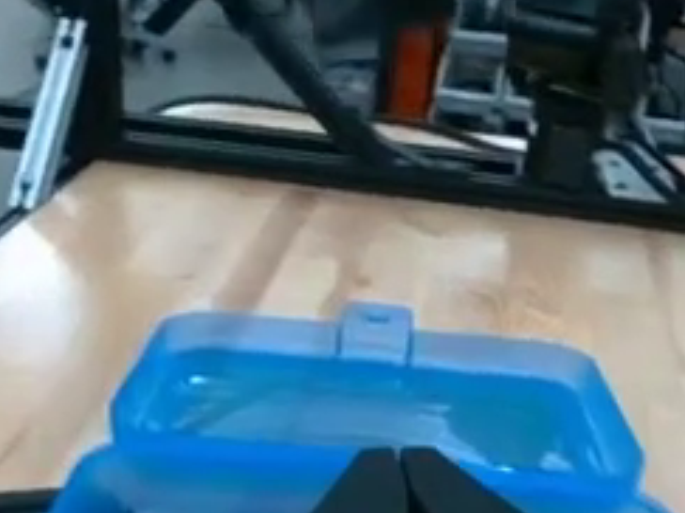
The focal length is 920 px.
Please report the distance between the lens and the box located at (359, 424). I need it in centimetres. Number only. 41.3
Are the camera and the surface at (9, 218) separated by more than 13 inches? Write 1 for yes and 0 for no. 1
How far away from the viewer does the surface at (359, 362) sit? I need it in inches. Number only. 17.2
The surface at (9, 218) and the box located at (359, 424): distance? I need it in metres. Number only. 0.300
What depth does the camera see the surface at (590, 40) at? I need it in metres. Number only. 0.617
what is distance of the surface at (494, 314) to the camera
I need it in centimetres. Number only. 51.7
